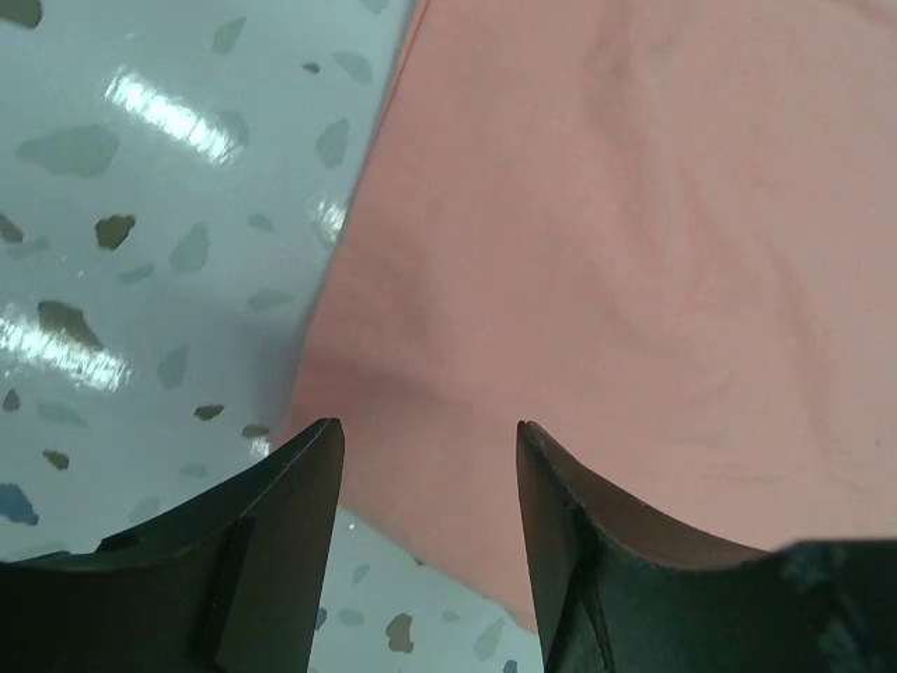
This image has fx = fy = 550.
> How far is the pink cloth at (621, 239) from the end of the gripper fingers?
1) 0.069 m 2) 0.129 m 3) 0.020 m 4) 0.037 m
2
